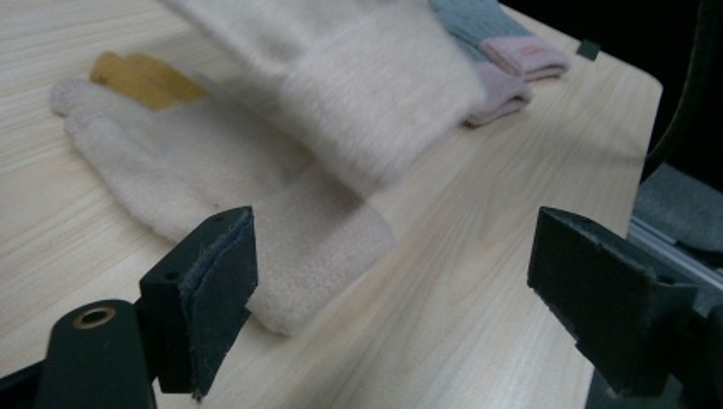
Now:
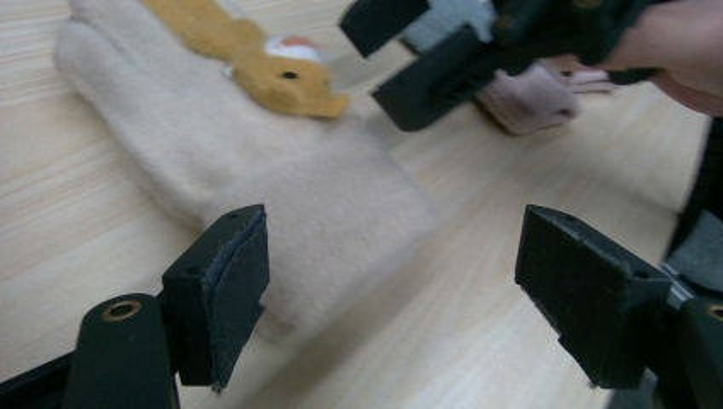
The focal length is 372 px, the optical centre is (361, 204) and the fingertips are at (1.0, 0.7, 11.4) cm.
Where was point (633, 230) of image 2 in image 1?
[601, 195]
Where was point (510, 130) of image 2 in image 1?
[472, 122]
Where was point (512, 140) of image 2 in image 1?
[475, 131]
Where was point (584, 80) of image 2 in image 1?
[532, 69]
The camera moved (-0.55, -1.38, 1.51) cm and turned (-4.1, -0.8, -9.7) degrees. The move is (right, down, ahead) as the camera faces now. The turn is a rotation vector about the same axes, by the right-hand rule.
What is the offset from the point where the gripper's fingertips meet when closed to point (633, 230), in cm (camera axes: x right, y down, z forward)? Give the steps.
Match in image 1: (601, 195)
Lens distortion: small
With the camera's turn undone = (601, 195) rotated by (4.1, 0.8, 9.7) degrees = (609, 210)
Disparity in x = 609 - 633 = -24 px
Pixels from centre = 609 - 361 = 248 px
Depth = (focal length * move right - pixels from centre * move ahead) / disparity = (372 * (-0.55) - 248 * 1.51) / (-24) = (-204.6 - 374.48) / (-24) = -579.08 / (-24) = 24.1 cm
Right of the camera ~ 17.8 cm
Down from the camera ~ 1.7 cm
From the fingertips = (right, down, depth) - fingertips = (17.8, 1.7, 24.1) - (1.0, 0.7, 11.4) = (16.8, 1.0, 12.7) cm
Between the fingers? no
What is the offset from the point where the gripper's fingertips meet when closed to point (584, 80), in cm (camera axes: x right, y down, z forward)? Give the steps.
Match in image 1: (532, 69)
Lens distortion: small
With the camera's turn undone = (532, 69) rotated by (4.1, 0.8, 9.7) degrees = (566, 70)
Disparity in x = 566 - 584 = -18 px
Pixels from centre = 566 - 361 = 205 px
Depth = (focal length * move right - pixels from centre * move ahead) / disparity = (372 * (-0.55) - 205 * 1.51) / (-18) = (-204.6 - 309.55) / (-18) = -514.15 / (-18) = 28.6 cm
Right of the camera ~ 17.3 cm
Down from the camera ~ -9.6 cm
From the fingertips = (right, down, depth) - fingertips = (17.3, -9.6, 28.6) - (1.0, 0.7, 11.4) = (16.3, -10.3, 17.2) cm
Between the fingers? no
